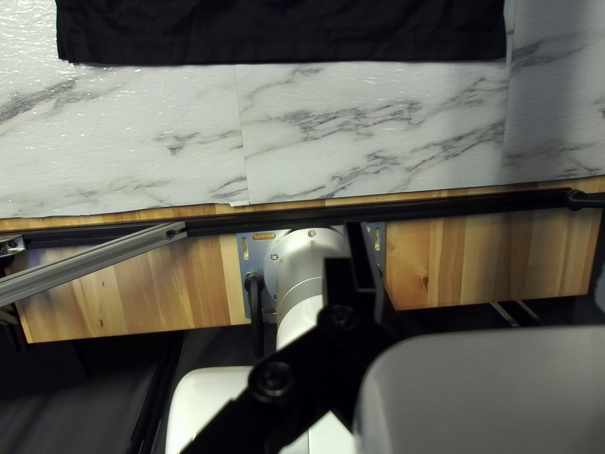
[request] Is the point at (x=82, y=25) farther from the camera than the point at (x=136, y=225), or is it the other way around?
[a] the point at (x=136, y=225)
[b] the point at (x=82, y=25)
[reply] a
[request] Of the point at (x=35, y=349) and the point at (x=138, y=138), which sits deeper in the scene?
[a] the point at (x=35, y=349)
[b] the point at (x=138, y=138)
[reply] a
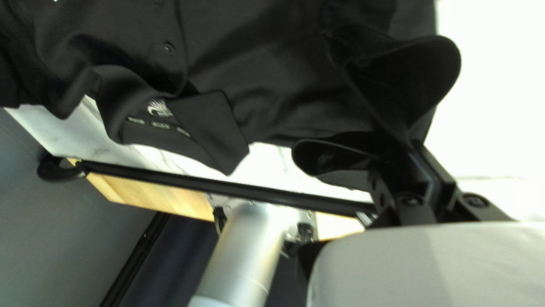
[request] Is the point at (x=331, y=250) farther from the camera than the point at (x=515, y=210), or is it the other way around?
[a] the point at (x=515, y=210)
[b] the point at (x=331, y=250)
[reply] a
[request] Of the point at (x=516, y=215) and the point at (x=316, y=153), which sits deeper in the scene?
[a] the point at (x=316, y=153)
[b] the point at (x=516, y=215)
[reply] b
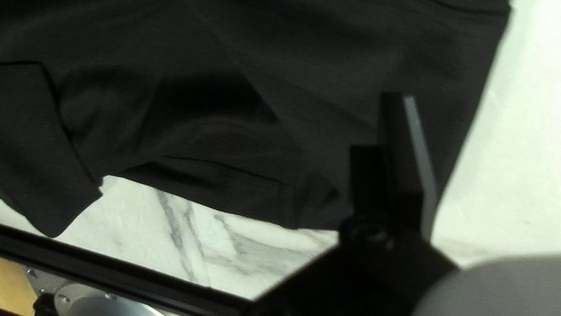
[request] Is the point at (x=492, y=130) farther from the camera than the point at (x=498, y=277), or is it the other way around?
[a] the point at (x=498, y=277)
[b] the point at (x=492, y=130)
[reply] b
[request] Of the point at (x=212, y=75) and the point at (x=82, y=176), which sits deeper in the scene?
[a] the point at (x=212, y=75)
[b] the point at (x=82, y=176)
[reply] b
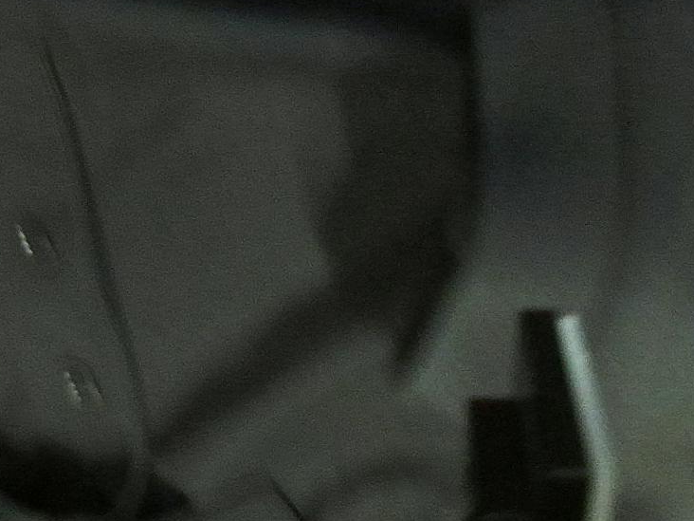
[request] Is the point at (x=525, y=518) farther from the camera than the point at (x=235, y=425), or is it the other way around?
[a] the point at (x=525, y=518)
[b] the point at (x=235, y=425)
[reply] b
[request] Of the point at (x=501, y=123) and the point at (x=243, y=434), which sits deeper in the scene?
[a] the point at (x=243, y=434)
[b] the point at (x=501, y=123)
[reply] a
